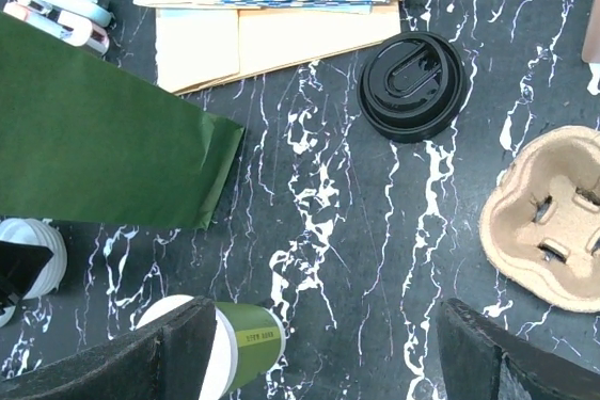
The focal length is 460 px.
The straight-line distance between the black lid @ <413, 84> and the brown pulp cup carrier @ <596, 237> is 18 centimetres.
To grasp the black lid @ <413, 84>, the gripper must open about 9 centimetres.
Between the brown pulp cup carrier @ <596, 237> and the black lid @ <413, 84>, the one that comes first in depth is the brown pulp cup carrier.
